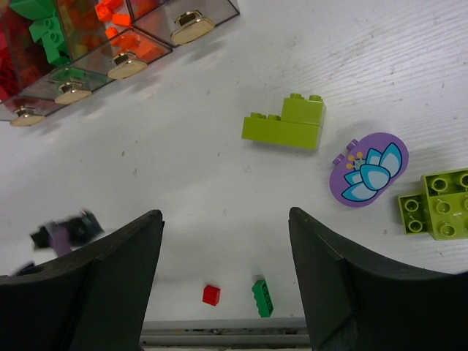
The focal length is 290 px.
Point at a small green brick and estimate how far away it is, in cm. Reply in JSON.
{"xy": [260, 289], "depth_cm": 27.9}
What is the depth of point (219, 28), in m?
0.28
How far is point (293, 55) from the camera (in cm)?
25.9
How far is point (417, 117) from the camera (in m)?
0.23
